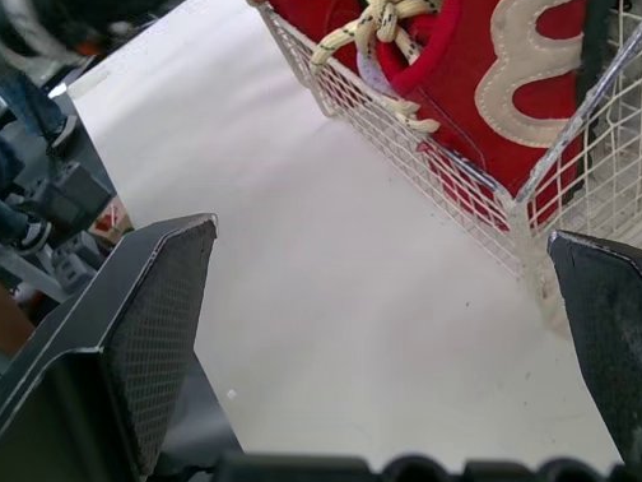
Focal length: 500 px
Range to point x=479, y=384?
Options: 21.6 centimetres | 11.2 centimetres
21.6 centimetres
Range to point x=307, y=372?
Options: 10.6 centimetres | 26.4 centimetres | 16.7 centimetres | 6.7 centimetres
26.4 centimetres
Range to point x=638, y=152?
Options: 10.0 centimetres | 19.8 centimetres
19.8 centimetres
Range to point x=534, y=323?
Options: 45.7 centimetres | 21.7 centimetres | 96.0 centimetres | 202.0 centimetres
21.7 centimetres
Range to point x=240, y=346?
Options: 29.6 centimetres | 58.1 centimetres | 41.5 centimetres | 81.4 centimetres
29.6 centimetres
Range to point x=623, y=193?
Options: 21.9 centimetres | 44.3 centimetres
21.9 centimetres
